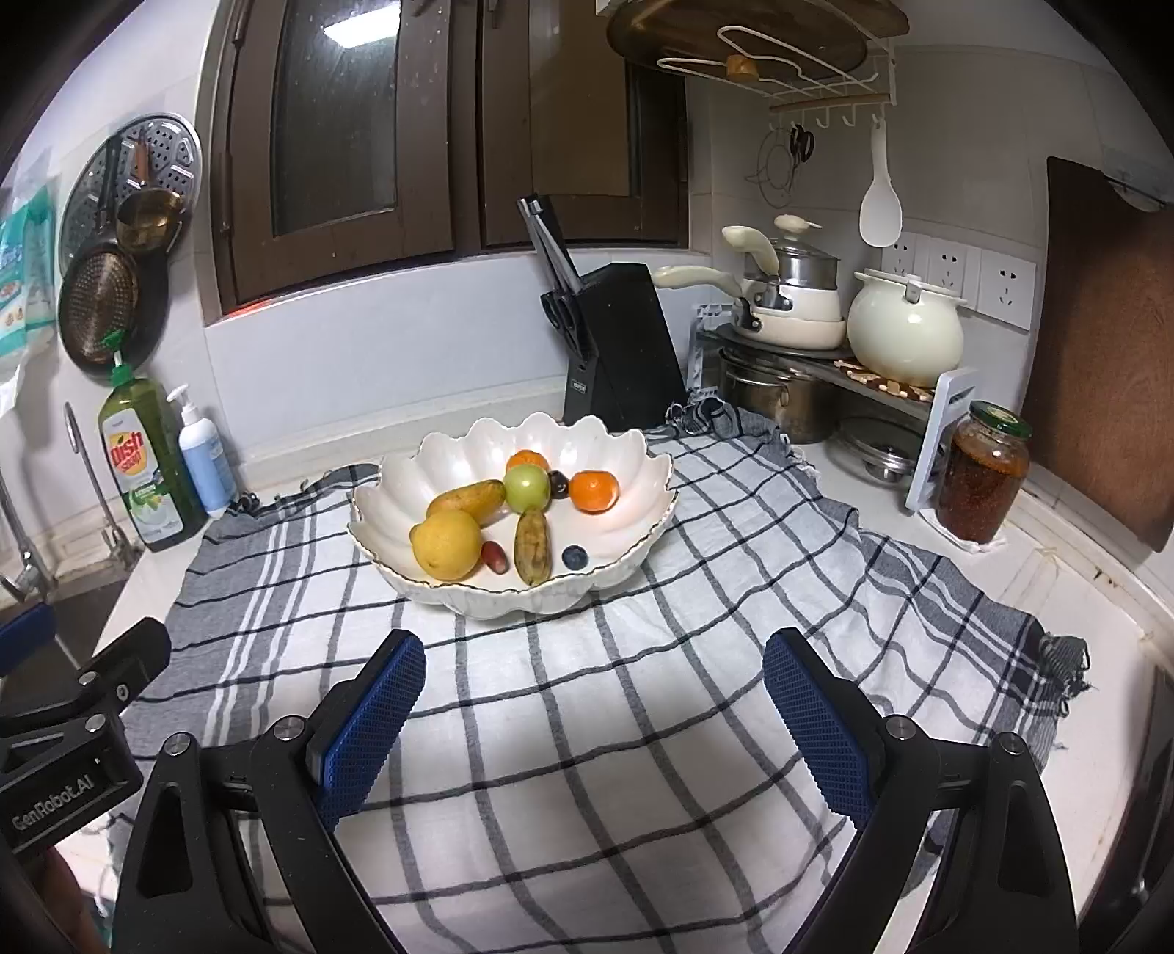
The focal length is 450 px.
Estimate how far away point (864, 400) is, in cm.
56.3
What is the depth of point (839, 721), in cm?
6.9
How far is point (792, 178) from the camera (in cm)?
50.6
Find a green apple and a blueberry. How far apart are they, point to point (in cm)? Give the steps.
Green apple: pixel (527, 486), depth ≈ 41.8 cm
Blueberry: pixel (574, 558), depth ≈ 36.9 cm
Gap across the image ≈ 7.6 cm
Depth gap = 41.8 - 36.9 = 4.9 cm
Distance = √(gap across the image² + depth gap²) = √(7.6² + 4.9²) = 9.0 cm
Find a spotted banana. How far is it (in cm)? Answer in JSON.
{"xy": [533, 545], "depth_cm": 36.0}
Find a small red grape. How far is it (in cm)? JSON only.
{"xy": [494, 556], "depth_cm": 36.7}
